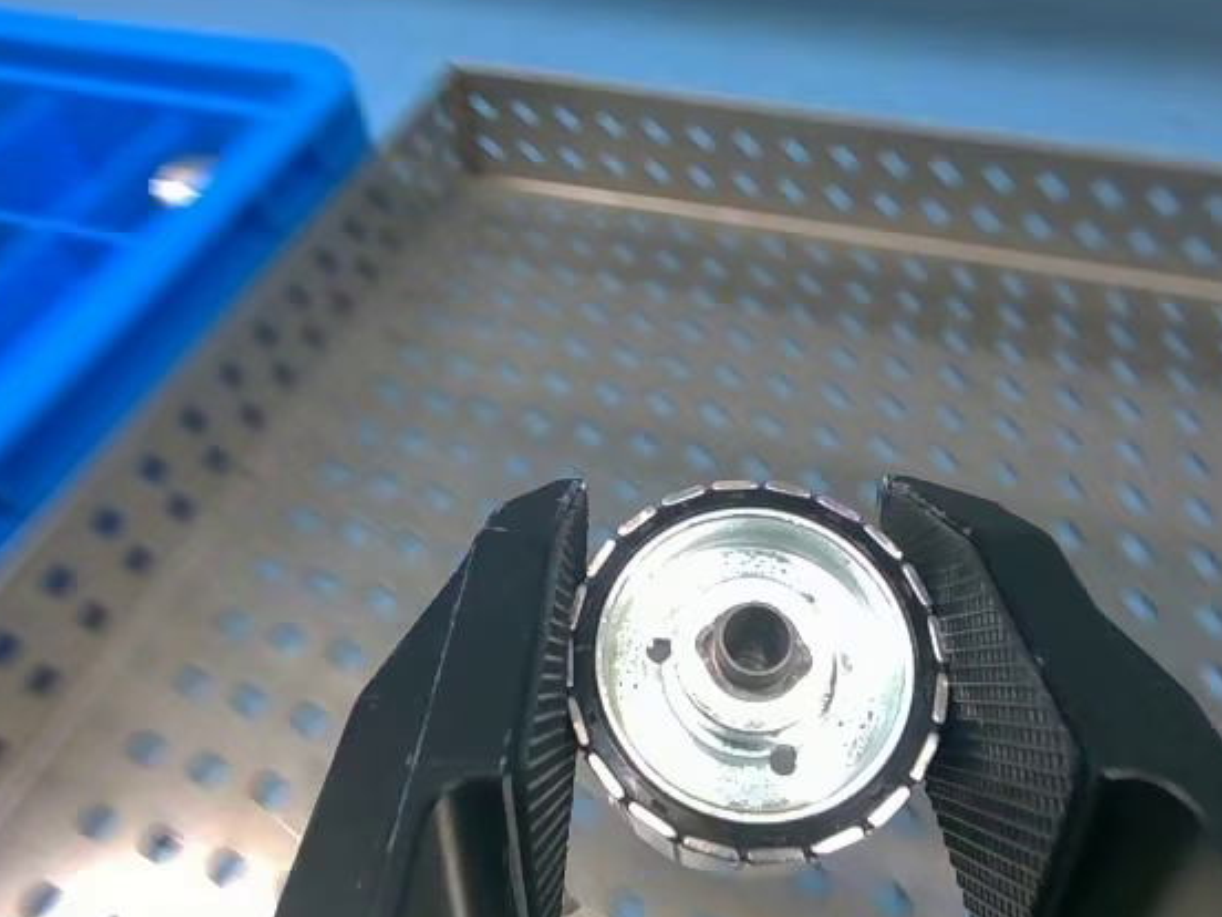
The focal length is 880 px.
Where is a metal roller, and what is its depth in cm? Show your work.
Position in the image: (753, 667)
Opposite edges: (759, 486), (759, 864)
Apparent span = 864 - 486 = 378 px
True span ≈ 3.5 cm
Distance from the camera = focal length · true span / apparent span = 880 · 3.5 / 378 = 8.1 cm
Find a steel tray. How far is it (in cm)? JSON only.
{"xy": [1174, 430], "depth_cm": 23.4}
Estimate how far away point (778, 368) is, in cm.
25.8
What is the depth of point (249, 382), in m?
0.24
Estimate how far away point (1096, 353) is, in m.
0.25
